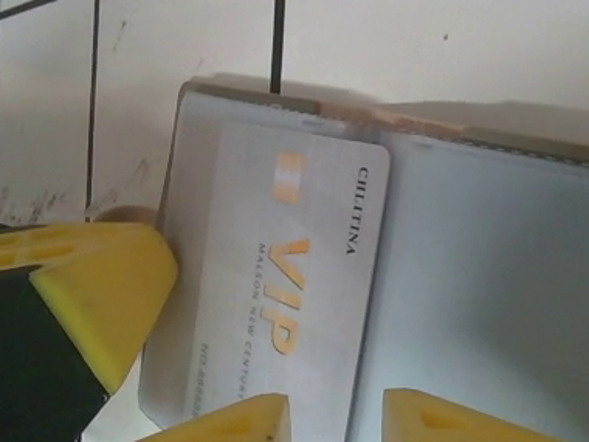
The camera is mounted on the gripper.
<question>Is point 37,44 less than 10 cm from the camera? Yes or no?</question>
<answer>no</answer>
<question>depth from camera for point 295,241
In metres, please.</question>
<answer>Estimated at 0.138 m.</answer>
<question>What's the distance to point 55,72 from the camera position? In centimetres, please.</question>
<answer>The depth is 25.0 cm.</answer>
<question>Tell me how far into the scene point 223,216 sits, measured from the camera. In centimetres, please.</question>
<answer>15.6 cm, roughly.</answer>
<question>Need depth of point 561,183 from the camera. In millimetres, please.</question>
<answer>It's roughly 95 mm from the lens.</answer>
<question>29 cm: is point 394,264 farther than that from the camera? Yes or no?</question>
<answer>no</answer>
